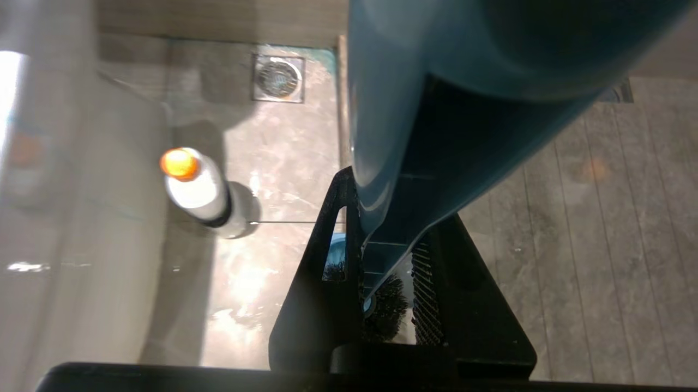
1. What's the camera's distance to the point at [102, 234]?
Around 16.5in.
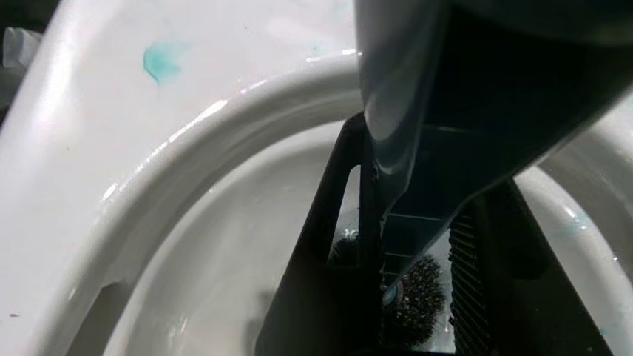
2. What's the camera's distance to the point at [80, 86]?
Around 7.8in.
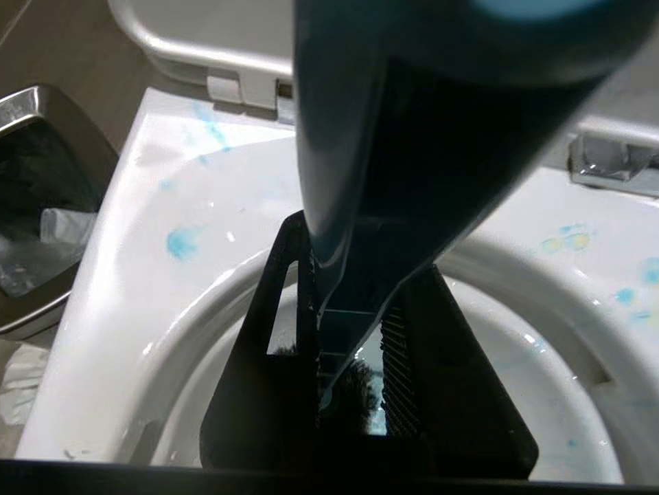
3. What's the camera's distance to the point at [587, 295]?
Around 9.1in.
